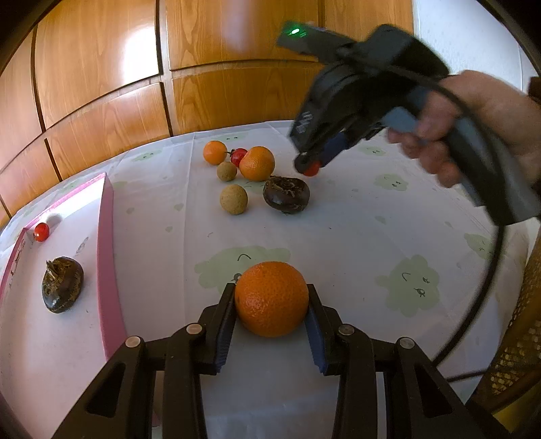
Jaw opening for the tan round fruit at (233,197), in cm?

2.5 cm

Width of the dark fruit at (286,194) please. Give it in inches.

1.6 in

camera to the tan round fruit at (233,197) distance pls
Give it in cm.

17.7 cm

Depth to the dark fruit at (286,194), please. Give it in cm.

17.0 cm

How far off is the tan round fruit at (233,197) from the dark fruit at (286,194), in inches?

1.8 in

